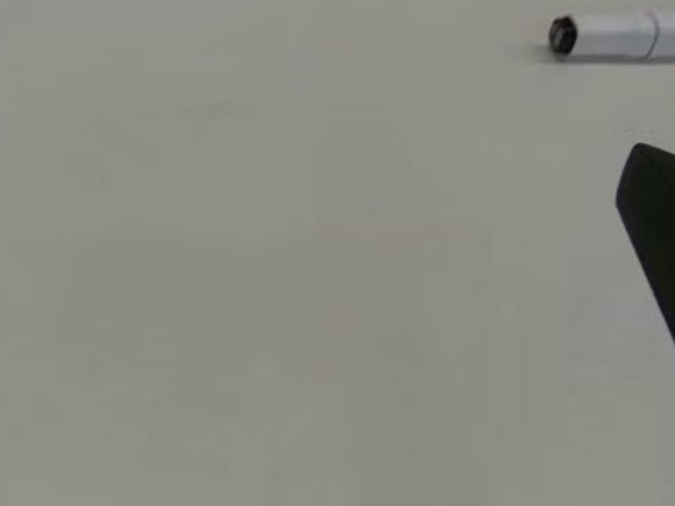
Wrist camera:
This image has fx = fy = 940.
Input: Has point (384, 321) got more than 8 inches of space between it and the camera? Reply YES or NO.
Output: YES.
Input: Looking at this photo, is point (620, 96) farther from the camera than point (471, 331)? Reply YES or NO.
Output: YES.
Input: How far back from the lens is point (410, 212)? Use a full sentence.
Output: Point (410, 212) lies at roughly 11.8 inches from the camera.
